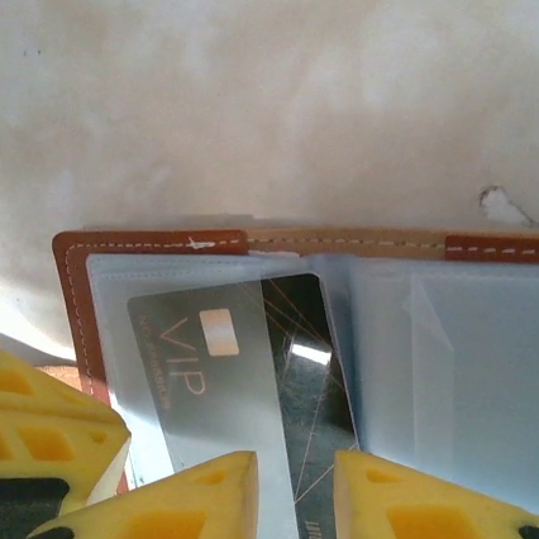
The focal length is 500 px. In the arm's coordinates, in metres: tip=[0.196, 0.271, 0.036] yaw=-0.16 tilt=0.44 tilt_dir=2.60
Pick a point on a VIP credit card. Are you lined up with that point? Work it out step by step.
VIP credit card: at (205, 358)
Where the gripper would land: (329, 424)
Error right in the picture ≈ -0.032 m
Error up in the picture ≈ 0.009 m
Picture right, in the arm's axes = (cos(yaw), sin(yaw)) = (cos(-0.16), sin(-0.16)) = (0.987, -0.159)
Picture up, in the arm's axes = (-sin(yaw), cos(yaw)) = (0.159, 0.987)
Move = error right × picture right + error up × picture up = -0.032 × (0.987, -0.159) + 0.009 × (0.159, 0.987) = (-0.030, 0.014) m
New position = tip + move = (0.196, 0.271) + (-0.030, 0.014) = (0.166, 0.285) m
Length of the move = √((-0.030)² + 0.014²) = 0.033 m
Lined up (within 0.02 m)? 0.033 ≥ 0.02, so no
